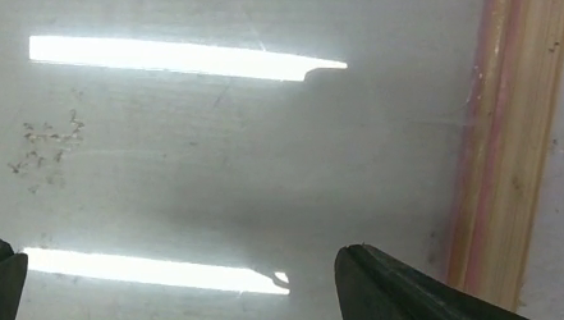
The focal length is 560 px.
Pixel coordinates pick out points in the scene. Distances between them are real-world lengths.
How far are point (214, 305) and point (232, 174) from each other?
54 mm

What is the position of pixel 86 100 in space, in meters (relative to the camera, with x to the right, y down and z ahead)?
(-0.078, -0.024, 0.213)

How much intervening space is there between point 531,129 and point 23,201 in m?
0.19

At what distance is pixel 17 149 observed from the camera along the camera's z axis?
21.6 centimetres

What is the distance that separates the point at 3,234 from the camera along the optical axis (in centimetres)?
22.0

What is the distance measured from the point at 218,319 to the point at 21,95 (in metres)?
0.12

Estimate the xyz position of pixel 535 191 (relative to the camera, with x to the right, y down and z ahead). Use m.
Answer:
(0.085, 0.011, 0.207)

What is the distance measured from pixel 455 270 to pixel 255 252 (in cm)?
7.4

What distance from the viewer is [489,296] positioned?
213mm

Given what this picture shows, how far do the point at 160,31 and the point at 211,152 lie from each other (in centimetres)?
5.0

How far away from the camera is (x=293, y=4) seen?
0.679 feet

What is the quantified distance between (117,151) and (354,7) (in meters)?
0.10

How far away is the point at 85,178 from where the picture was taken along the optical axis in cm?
21.6

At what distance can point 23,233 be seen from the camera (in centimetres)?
22.0

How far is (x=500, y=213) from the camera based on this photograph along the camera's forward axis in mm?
210

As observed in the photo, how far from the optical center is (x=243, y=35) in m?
0.21

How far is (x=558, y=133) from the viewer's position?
21.1 centimetres

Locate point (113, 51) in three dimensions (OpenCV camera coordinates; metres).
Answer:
(-0.066, -0.042, 0.210)
